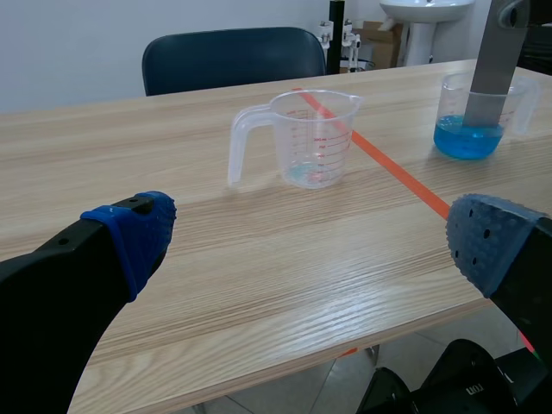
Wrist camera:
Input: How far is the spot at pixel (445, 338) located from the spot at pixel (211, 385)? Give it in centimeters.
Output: 100.1 cm
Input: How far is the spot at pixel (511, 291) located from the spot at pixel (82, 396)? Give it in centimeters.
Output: 22.6 cm
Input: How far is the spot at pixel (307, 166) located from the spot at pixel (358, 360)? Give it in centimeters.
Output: 80.0 cm
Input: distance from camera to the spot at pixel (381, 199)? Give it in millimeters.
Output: 360 mm
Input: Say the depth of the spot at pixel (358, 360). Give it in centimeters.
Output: 97.0 cm
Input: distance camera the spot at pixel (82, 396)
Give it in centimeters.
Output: 19.8 cm
